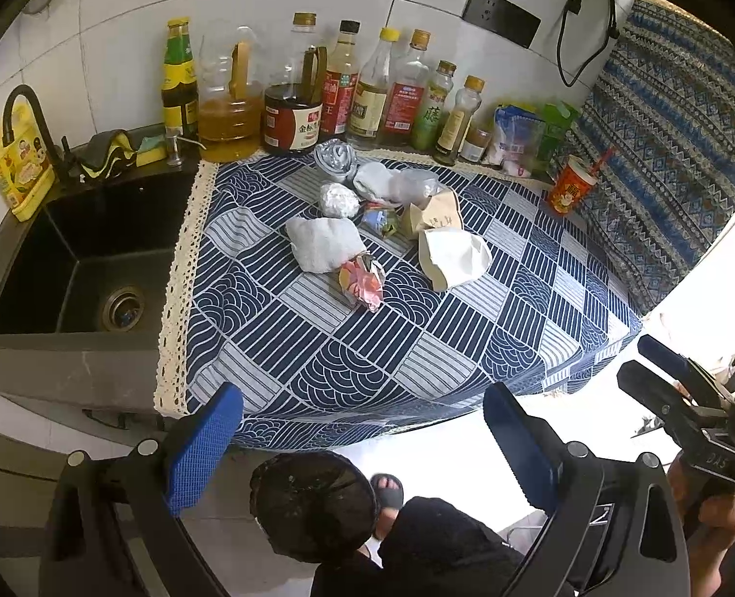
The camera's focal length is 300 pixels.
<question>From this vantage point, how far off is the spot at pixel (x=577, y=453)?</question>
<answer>Maybe 6.3 cm.</answer>
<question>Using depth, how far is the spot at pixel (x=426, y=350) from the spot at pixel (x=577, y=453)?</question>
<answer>It's about 26.2 cm.</answer>
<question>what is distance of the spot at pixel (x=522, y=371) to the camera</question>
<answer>The camera is 35.2 cm from the spot at pixel (x=522, y=371).</answer>
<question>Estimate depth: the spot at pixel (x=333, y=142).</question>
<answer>The depth is 38.5 cm.</answer>
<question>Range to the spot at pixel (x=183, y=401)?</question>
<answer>About 23.8 cm.</answer>
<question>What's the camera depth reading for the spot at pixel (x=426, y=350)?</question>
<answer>It's roughly 32.5 cm from the lens.</answer>
